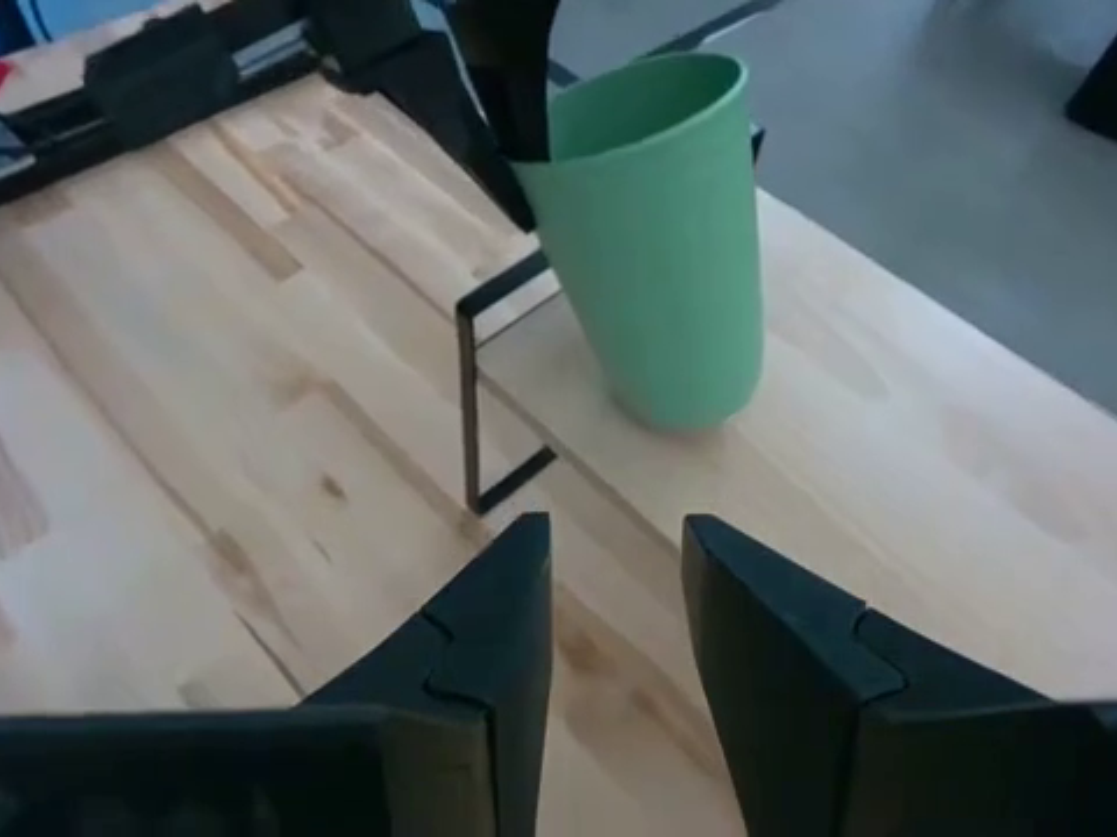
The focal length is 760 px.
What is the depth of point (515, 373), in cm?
33.2
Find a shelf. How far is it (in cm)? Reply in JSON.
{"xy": [941, 535], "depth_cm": 30.1}
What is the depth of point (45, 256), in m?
0.549
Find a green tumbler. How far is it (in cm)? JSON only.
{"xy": [650, 233], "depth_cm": 24.0}
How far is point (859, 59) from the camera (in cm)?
227.2
